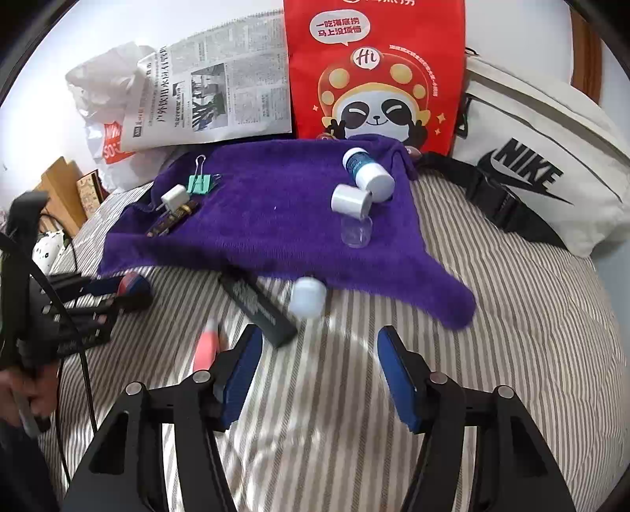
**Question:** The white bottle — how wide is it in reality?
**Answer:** The white bottle: about 24 millimetres.

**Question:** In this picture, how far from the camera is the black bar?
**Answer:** Maybe 165 millimetres.

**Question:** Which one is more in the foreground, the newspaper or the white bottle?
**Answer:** The white bottle is closer to the camera.

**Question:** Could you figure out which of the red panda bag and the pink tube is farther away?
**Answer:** The red panda bag is further away.

